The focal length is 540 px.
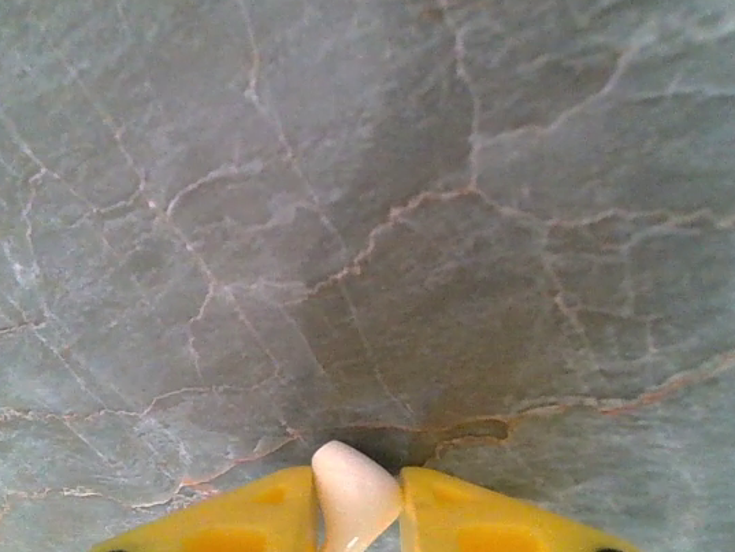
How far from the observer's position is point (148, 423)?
10.5 centimetres

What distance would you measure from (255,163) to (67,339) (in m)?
0.058

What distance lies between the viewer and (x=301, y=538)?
0.067 m

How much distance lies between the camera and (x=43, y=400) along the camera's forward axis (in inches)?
4.44

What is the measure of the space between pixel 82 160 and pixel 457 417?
65 millimetres

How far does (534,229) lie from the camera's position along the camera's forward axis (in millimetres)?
61

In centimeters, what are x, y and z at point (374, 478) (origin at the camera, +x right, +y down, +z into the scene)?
(0.1, 3.3, 8.5)

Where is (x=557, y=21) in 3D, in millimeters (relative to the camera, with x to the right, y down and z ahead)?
(17, -23, 50)

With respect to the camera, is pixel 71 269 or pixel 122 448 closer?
pixel 71 269

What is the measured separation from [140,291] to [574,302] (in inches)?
2.55

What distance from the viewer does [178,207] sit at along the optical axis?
0.074m

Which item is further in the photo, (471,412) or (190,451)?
(190,451)

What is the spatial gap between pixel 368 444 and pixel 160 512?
0.067 meters

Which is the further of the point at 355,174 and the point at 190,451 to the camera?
the point at 190,451

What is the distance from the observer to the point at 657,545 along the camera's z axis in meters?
0.082

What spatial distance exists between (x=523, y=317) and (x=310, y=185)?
0.031 metres

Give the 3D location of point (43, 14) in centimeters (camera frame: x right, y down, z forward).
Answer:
(-3.9, -3.2, 6.4)

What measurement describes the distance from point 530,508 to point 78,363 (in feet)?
0.278

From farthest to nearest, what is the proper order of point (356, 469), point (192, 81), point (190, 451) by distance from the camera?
point (190, 451), point (356, 469), point (192, 81)

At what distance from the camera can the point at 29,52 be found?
0.222 ft

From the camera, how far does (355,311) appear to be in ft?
0.245

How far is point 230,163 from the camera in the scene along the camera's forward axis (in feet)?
0.222

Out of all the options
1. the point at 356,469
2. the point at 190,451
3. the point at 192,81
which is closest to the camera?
the point at 192,81
